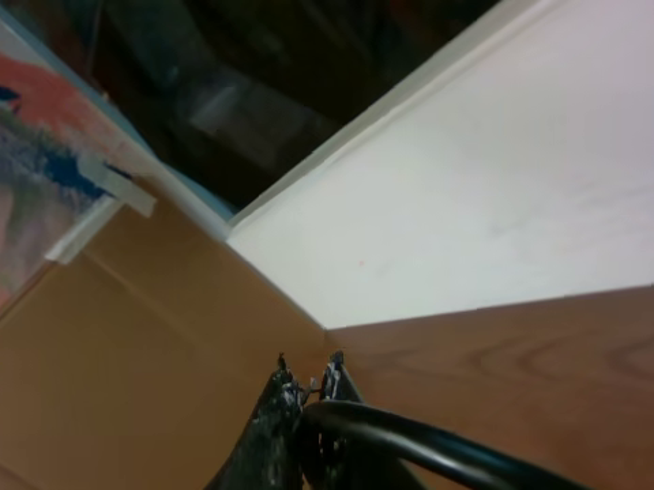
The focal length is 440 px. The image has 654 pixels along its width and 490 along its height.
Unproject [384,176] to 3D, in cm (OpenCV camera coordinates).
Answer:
(8.3, -10.0, 65.0)

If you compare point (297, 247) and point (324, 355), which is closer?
point (297, 247)

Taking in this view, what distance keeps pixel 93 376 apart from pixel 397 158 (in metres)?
0.722

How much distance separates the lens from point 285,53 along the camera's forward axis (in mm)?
1314

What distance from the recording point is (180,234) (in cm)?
102.0

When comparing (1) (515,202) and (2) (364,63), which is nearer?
(1) (515,202)

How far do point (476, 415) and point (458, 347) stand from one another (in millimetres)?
139

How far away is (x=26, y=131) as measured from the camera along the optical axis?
890mm

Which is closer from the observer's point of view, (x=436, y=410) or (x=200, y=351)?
(x=436, y=410)

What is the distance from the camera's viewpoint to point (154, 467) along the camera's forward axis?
0.877 m

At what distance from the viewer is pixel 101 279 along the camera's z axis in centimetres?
90.6

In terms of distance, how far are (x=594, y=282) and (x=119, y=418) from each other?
86.6cm

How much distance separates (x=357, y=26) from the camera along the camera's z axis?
4.936ft

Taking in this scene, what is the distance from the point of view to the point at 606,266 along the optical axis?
22.41 inches

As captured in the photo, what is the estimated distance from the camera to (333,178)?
2.338 feet

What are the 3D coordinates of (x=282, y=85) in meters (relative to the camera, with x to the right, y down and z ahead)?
(-0.086, -0.307, 0.842)

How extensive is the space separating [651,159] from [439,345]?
43.2 cm

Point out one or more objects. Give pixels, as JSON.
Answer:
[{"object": "black cable", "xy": [439, 449]}]
